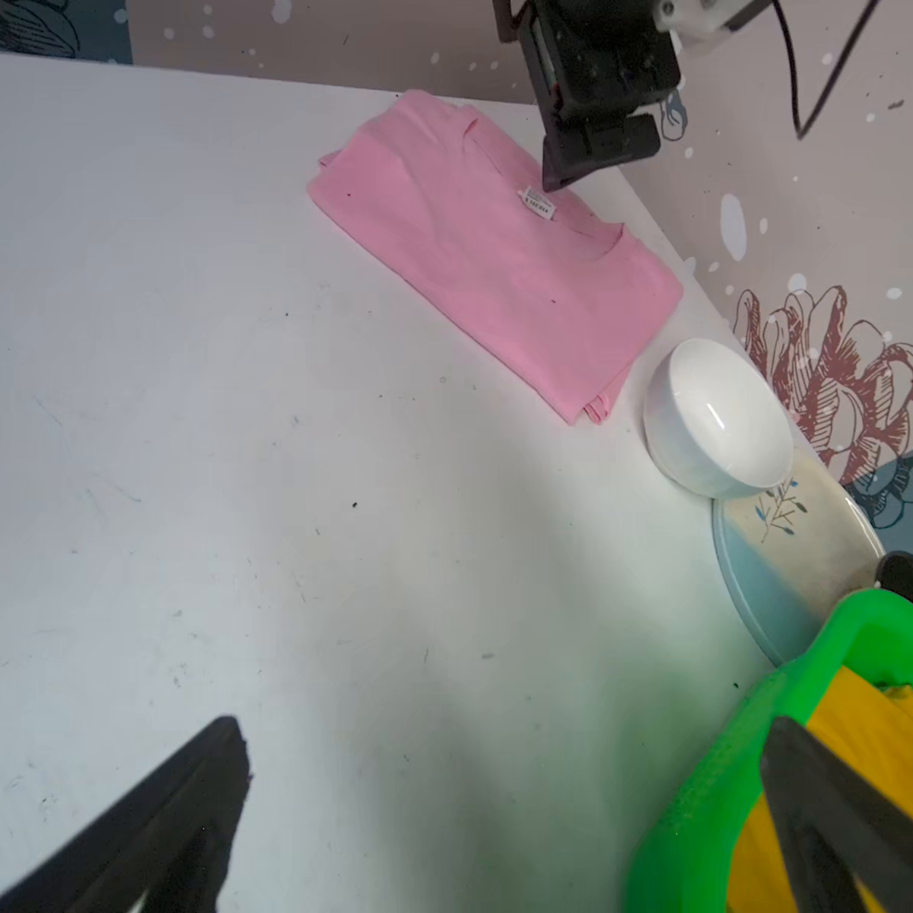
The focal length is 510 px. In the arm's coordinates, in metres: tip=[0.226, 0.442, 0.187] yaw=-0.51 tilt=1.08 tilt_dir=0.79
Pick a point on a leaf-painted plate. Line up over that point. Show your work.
Leaf-painted plate: at (797, 543)
Going straight down, the gripper lands at: (330, 767)
Gap right in the picture ≈ 0.355 m
Gap up in the picture ≈ 0.161 m
Picture right, in the arm's axes = (cos(yaw), sin(yaw)) = (cos(-0.51), sin(-0.51)) = (0.873, -0.488)
Picture up, in the arm's axes = (-sin(yaw), cos(yaw)) = (0.488, 0.873)
Move = gap right × picture right + gap up × picture up = 0.355 × (0.873, -0.488) + 0.161 × (0.488, 0.873) = (0.388, -0.033) m
Goal = tip + move = (0.226, 0.442) + (0.388, -0.033) = (0.614, 0.409) m
Length of the move = √(0.388² + (-0.033)²) = 0.389 m
Lined up already (within 0.02 m)? 0.389 ≥ 0.02, so no
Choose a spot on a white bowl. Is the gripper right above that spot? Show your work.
White bowl: at (716, 423)
Going straight down, the gripper lands at: (330, 767)
Gap right in the picture ≈ 0.259 m
Gap up in the picture ≈ 0.232 m
Picture right, in the arm's axes = (cos(yaw), sin(yaw)) = (cos(-0.51), sin(-0.51)) = (0.873, -0.488)
Picture up, in the arm's axes = (-sin(yaw), cos(yaw)) = (0.488, 0.873)
Move = gap right × picture right + gap up × picture up = 0.259 × (0.873, -0.488) + 0.232 × (0.488, 0.873) = (0.339, 0.076) m
Goal = tip + move = (0.226, 0.442) + (0.339, 0.076) = (0.565, 0.518) m
Length of the move = √(0.339² + 0.076²) = 0.347 m
Lined up (within 0.02 m)? 0.347 ≥ 0.02, so no
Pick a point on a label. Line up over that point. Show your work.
Label: at (543, 211)
Going straight down, the gripper lands at: (330, 767)
Gap right in the picture ≈ 0.109 m
Gap up in the picture ≈ 0.405 m
Picture right, in the arm's axes = (cos(yaw), sin(yaw)) = (cos(-0.51), sin(-0.51)) = (0.873, -0.488)
Picture up, in the arm's axes = (-sin(yaw), cos(yaw)) = (0.488, 0.873)
Move = gap right × picture right + gap up × picture up = 0.109 × (0.873, -0.488) + 0.405 × (0.488, 0.873) = (0.293, 0.300) m
Goal = tip + move = (0.226, 0.442) + (0.293, 0.300) = (0.519, 0.742) m
Length of the move = √(0.293² + 0.300²) = 0.419 m
Lined up already (within 0.02 m)? 0.419 ≥ 0.02, so no
